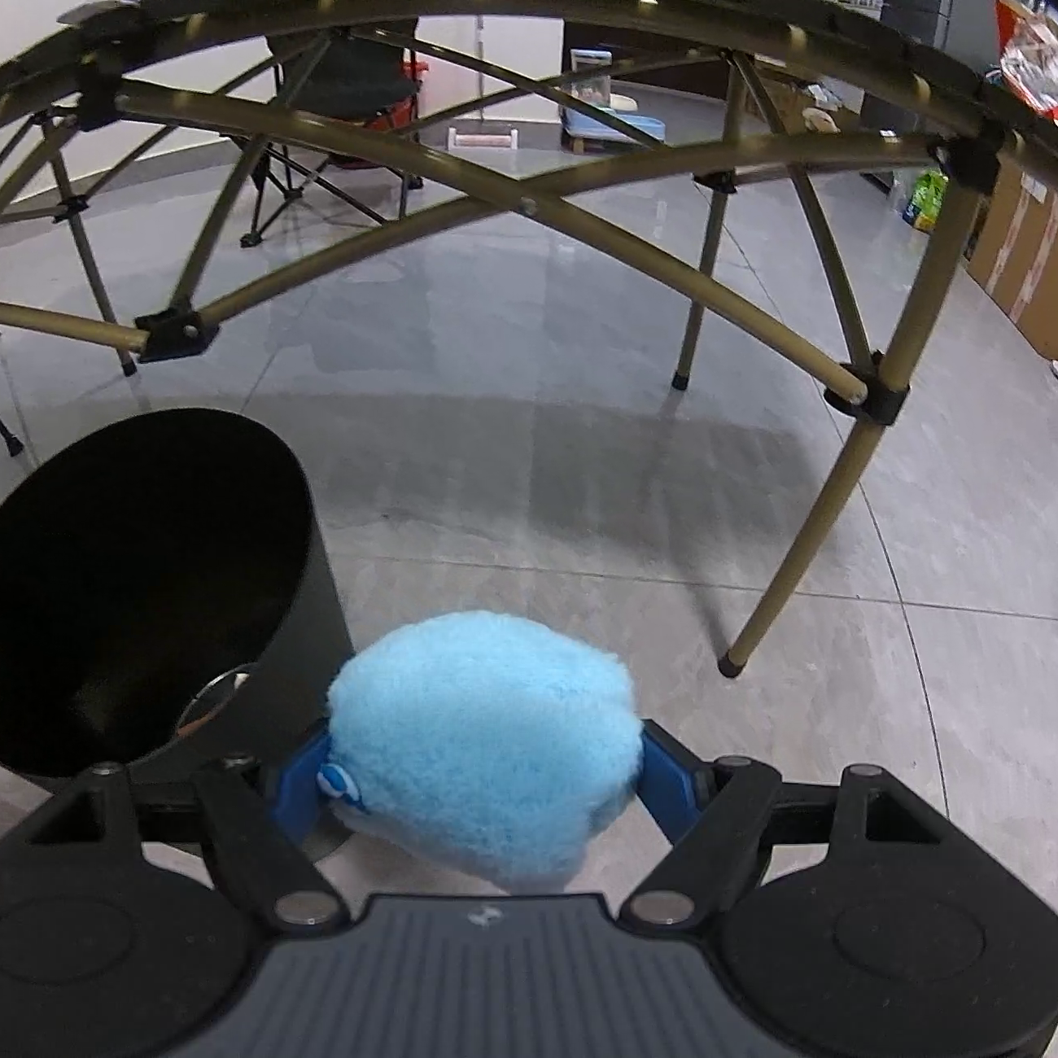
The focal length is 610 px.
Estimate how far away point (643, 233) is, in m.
1.071
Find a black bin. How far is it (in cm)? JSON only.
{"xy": [128, 587], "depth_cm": 36.8}
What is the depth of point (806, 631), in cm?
54.2
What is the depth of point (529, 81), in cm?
43.3
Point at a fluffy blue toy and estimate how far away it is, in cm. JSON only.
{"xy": [481, 741], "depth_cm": 11.7}
